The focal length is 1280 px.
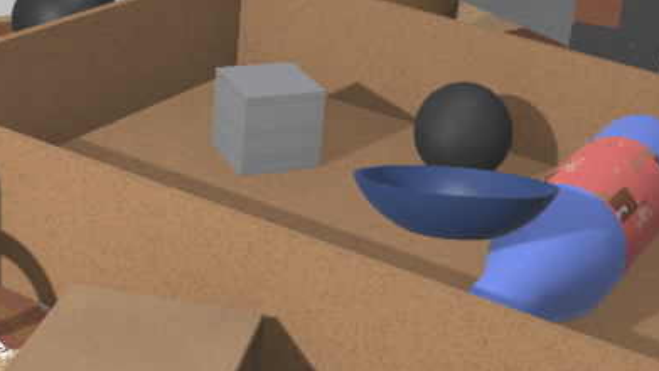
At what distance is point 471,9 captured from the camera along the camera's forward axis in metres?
1.049

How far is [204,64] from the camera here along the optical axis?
2.728ft

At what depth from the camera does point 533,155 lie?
768mm

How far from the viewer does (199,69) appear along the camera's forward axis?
82.8 cm

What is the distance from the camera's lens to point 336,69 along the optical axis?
823 mm

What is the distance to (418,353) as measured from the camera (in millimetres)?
486

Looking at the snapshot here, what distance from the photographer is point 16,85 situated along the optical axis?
0.688 meters

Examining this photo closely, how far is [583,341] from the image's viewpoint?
17.59 inches

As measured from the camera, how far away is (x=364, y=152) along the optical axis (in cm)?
75.9
